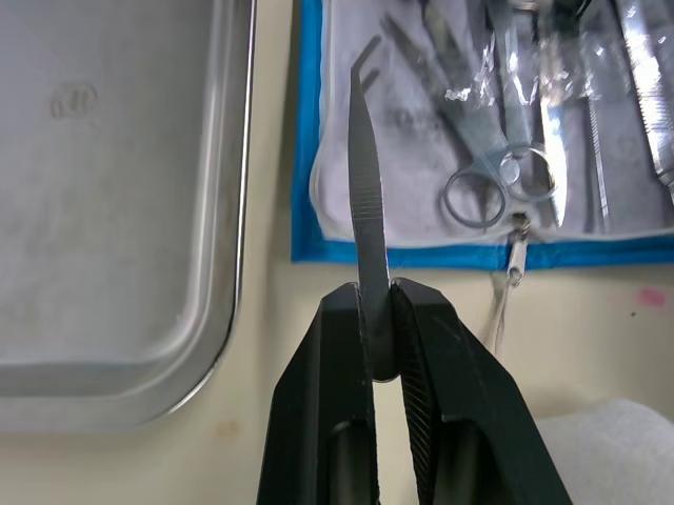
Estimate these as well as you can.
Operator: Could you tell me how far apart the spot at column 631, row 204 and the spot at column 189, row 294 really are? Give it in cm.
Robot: approximately 18.6cm
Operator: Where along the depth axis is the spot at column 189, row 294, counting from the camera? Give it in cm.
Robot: approximately 18.0cm
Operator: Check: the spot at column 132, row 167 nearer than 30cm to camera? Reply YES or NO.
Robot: YES
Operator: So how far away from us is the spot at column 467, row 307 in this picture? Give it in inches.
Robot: approximately 6.5in
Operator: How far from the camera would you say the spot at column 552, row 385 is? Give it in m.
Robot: approximately 0.153m
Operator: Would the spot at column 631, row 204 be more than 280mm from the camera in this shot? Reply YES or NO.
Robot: NO
